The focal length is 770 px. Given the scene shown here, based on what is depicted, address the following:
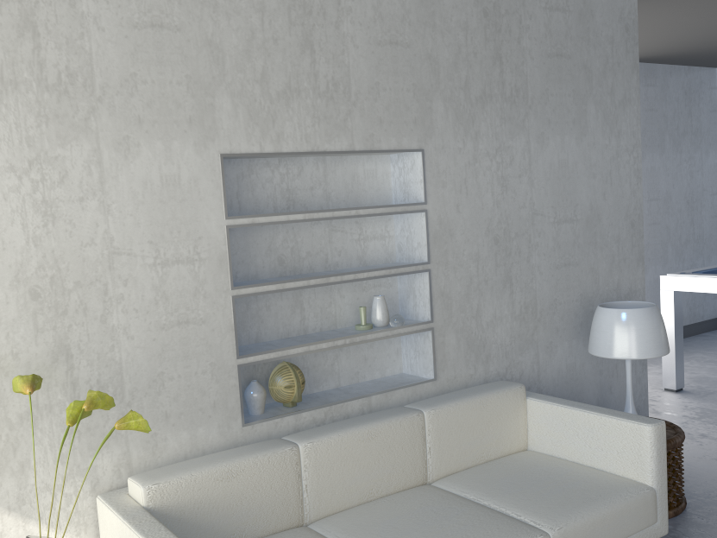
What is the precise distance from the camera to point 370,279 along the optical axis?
308 cm

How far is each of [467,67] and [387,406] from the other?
1.49m

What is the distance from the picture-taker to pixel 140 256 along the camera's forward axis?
2526 mm

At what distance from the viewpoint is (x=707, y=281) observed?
16.8 ft

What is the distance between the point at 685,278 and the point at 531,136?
7.47 ft

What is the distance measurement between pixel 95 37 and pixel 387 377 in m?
1.84

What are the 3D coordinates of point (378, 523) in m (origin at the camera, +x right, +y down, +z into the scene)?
(0.07, 0.87, 2.60)

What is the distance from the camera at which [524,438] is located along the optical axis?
3.29 metres

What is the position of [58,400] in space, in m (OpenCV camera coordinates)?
(-0.95, 0.42, 2.39)

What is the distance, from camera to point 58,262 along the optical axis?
7.78 ft

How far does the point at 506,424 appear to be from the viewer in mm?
3221

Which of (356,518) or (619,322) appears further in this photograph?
(619,322)

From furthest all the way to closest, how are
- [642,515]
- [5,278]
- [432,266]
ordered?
[432,266] → [642,515] → [5,278]

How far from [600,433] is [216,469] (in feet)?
4.94

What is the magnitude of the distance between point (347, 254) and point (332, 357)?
1.46 ft

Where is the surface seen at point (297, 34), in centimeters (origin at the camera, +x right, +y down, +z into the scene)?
(-23, -87, 285)

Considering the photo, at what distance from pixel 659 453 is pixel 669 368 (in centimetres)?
278

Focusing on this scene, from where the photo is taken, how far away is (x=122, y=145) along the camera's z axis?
8.13 feet

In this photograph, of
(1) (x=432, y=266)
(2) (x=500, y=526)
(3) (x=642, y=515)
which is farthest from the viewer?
(1) (x=432, y=266)

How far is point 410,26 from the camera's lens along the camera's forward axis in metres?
3.15

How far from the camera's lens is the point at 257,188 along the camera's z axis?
9.88 feet

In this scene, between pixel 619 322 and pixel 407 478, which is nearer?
pixel 407 478

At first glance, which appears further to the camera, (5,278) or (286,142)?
(286,142)
